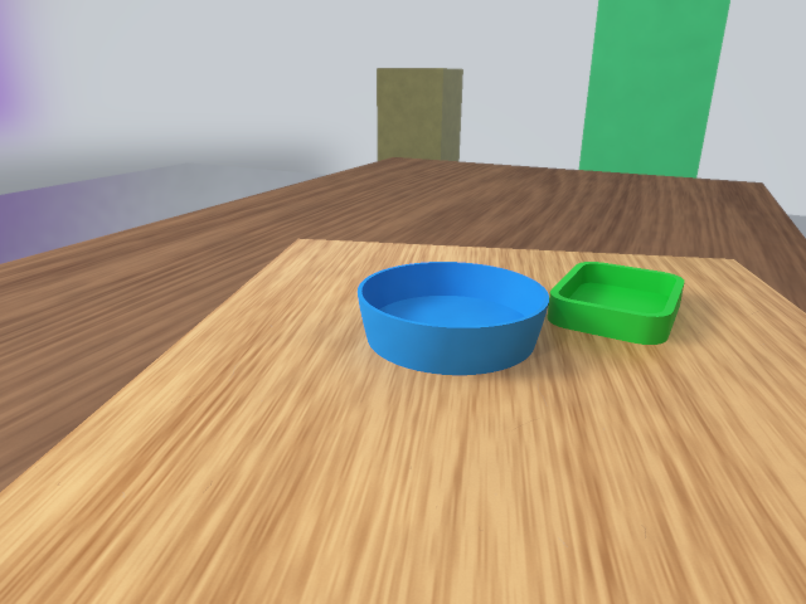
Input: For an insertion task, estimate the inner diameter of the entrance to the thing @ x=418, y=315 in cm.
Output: ~10.4 centimetres
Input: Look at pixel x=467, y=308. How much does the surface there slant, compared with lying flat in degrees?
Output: ~0 degrees
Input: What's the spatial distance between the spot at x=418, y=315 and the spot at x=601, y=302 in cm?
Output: ~12.8 centimetres
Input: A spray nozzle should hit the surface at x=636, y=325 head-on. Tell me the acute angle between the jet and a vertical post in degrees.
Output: ~90 degrees
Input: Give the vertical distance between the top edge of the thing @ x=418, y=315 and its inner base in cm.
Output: ~2.2 centimetres
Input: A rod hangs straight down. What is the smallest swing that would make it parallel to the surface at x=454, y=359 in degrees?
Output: ~12 degrees
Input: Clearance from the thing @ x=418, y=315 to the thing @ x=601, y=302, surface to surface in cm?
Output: ~1.5 centimetres
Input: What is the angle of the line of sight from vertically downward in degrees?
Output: ~69 degrees
